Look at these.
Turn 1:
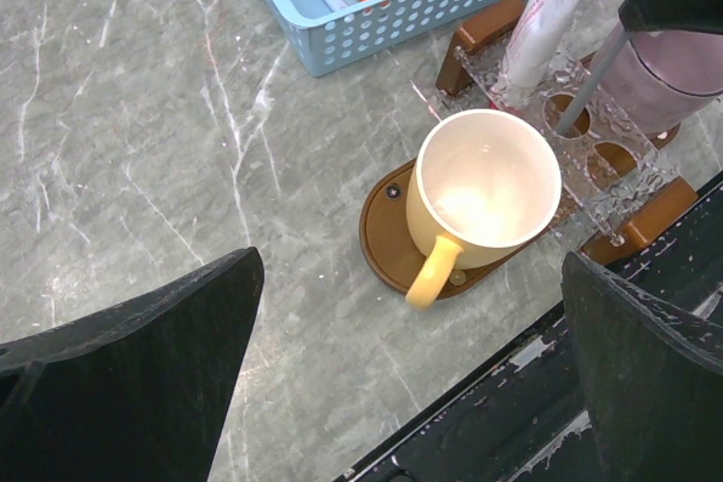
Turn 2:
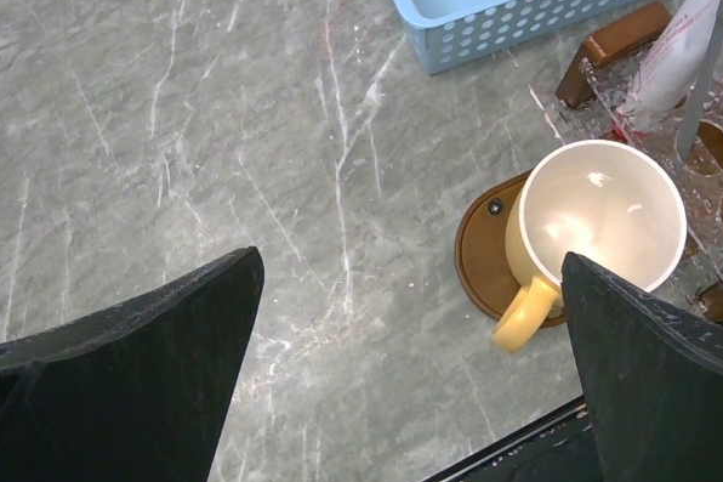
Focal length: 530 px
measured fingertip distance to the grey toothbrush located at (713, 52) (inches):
7.4
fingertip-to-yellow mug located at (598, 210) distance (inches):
7.8
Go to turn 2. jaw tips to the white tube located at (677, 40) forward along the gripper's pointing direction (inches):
6.1
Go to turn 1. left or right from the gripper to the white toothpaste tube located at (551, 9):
right
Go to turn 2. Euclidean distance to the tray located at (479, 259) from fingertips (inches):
8.0
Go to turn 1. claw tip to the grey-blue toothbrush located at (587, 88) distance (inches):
9.1
